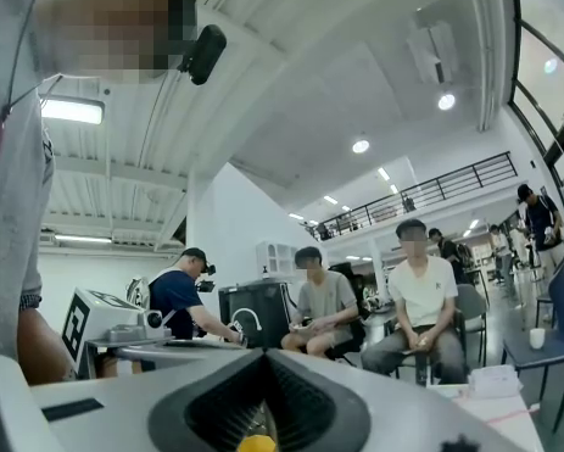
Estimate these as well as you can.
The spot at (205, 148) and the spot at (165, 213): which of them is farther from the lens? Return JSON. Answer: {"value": "spot at (165, 213)"}
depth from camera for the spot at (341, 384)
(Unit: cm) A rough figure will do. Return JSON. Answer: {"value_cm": 6}
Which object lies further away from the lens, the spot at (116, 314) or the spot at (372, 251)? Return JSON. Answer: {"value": "spot at (372, 251)"}
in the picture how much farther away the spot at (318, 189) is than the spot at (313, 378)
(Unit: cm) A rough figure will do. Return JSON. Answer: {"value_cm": 740}
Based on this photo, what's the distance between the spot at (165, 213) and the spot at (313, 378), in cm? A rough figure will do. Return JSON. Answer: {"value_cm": 375}
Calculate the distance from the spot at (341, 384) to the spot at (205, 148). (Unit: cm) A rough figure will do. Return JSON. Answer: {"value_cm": 222}
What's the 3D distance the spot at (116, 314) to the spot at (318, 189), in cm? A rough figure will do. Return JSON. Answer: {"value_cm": 768}
